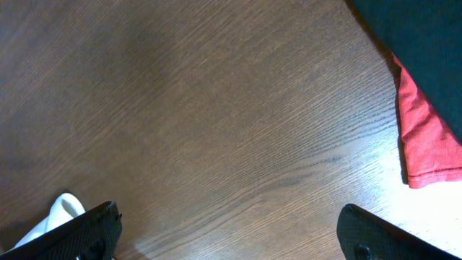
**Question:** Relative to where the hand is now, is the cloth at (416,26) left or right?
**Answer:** Right

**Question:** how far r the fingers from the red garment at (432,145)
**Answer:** About 0.238 m

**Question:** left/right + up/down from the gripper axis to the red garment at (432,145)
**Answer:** 0.197 m to the right, 0.037 m down

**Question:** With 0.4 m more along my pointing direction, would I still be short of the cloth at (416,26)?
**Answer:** No

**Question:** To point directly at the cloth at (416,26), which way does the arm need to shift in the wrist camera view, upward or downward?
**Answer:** Up

